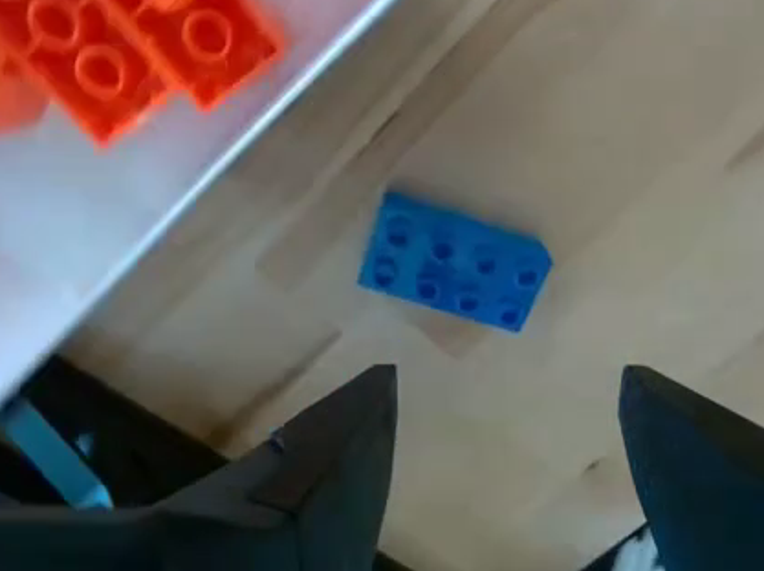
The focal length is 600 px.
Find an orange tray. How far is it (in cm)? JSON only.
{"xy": [149, 178], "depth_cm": 20.3}
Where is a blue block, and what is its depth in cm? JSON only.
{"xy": [455, 262], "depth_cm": 20.9}
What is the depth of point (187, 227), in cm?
21.6
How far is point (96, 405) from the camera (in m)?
0.228
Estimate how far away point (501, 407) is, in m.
0.262
